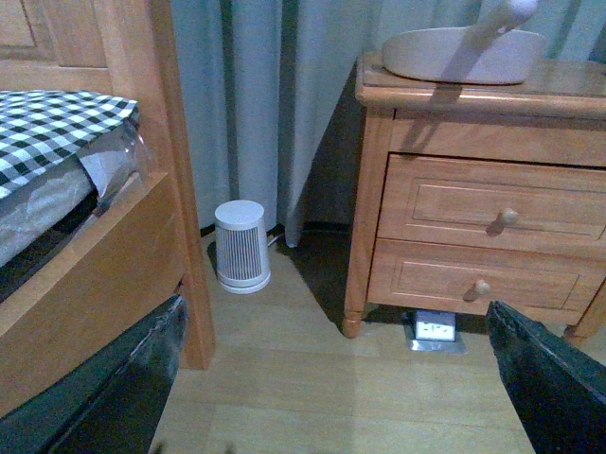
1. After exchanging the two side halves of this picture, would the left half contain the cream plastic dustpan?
yes
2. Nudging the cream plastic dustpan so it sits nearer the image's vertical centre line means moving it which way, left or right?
left
